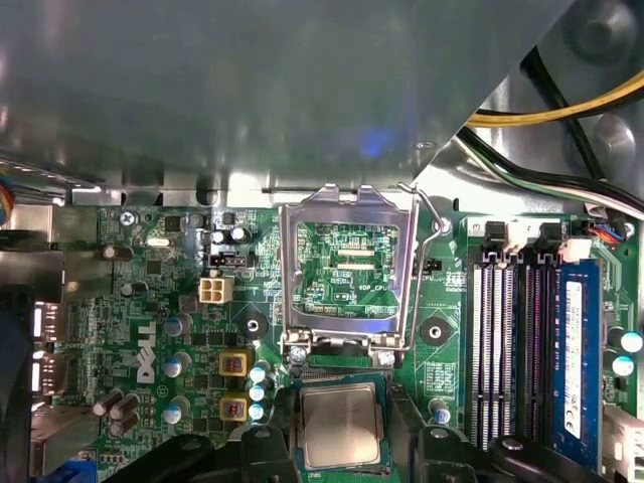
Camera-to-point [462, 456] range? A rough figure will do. 10 centimeters
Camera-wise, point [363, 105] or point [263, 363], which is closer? Point [363, 105]
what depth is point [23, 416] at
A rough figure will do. 12 centimeters
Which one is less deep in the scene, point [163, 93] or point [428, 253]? Point [163, 93]
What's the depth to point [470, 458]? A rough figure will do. 10 centimeters
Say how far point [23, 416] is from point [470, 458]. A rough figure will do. 13 centimeters
